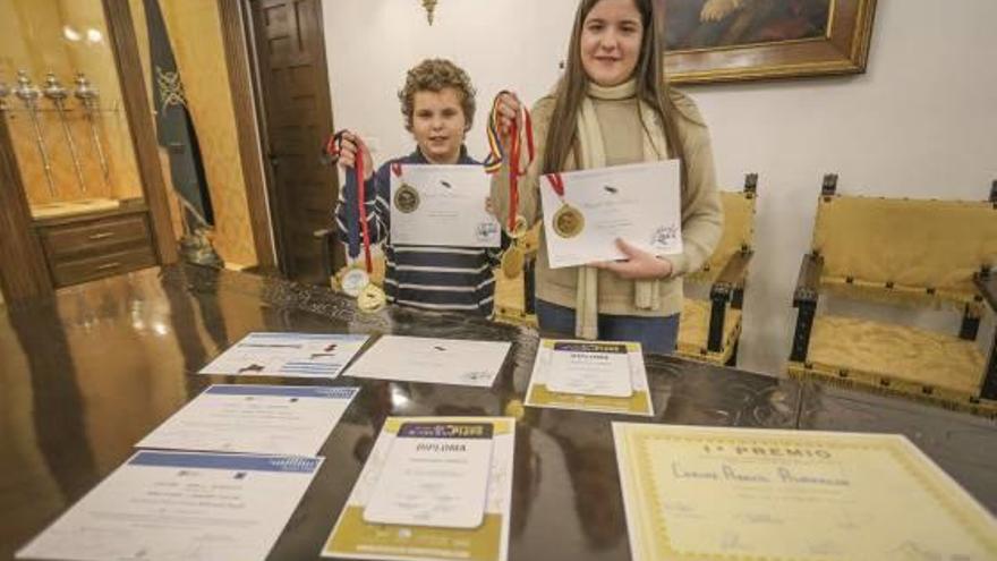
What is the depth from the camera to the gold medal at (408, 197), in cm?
131.6
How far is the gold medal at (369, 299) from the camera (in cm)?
116.2
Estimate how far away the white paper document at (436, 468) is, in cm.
63.0
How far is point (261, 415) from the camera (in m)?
0.766
